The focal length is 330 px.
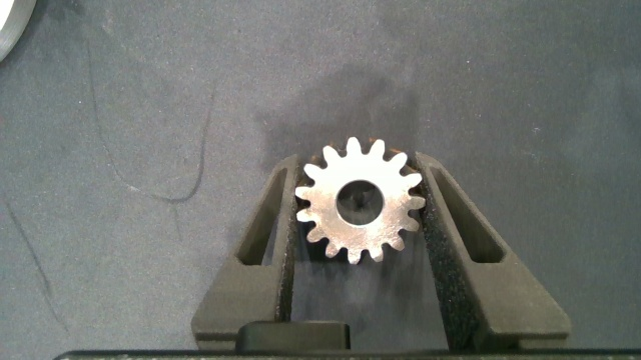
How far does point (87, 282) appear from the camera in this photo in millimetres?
141

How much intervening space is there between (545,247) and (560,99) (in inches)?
2.25

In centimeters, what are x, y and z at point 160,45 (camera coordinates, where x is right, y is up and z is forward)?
(-6.2, 5.1, 12.2)

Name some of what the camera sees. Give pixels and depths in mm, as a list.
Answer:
- smaller gear (360, 200): 118 mm

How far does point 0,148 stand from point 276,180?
0.121 meters

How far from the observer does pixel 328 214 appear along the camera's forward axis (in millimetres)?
105

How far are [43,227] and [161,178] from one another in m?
0.058

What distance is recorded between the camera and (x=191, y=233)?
0.441 ft

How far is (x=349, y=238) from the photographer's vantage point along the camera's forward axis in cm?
10.6

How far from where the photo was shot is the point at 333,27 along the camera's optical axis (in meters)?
0.118

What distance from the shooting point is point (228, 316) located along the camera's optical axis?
6.5 centimetres

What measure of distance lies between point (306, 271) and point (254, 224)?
5.5 centimetres

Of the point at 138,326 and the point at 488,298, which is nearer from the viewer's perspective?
the point at 488,298

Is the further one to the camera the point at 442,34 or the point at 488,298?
the point at 442,34

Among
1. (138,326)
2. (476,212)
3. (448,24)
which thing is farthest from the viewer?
(138,326)

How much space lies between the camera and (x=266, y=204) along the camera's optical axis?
0.313 ft

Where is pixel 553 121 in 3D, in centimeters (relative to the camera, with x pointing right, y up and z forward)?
(8.5, 2.2, 12.0)

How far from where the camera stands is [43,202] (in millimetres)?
135
